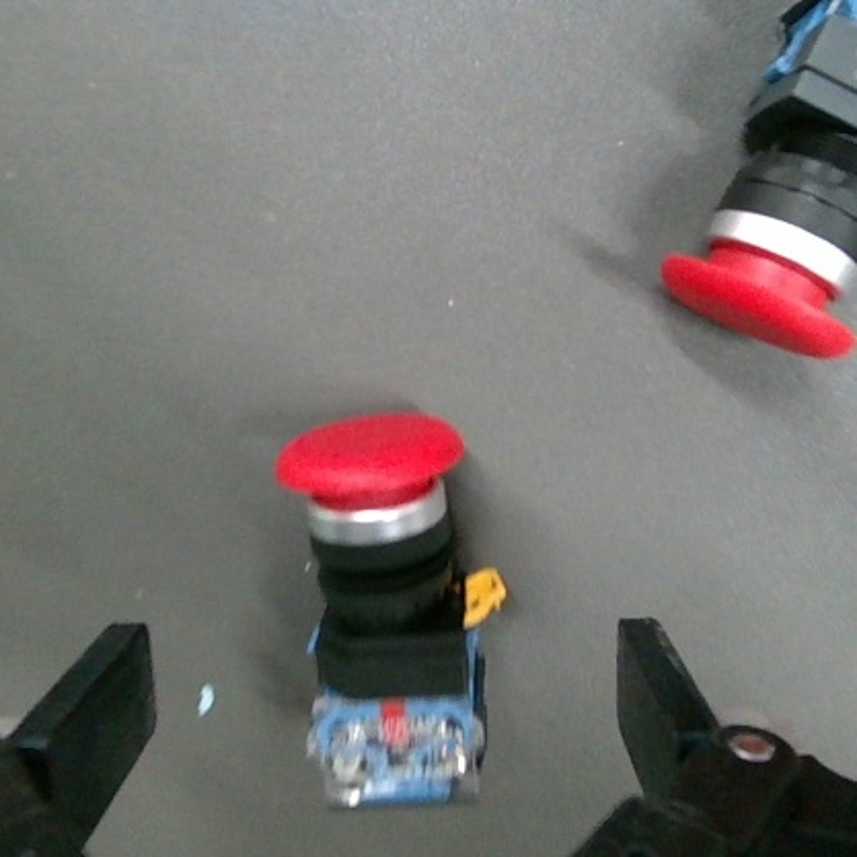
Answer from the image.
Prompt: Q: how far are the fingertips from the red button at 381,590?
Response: Around 1.9 centimeters to the red button at 381,590.

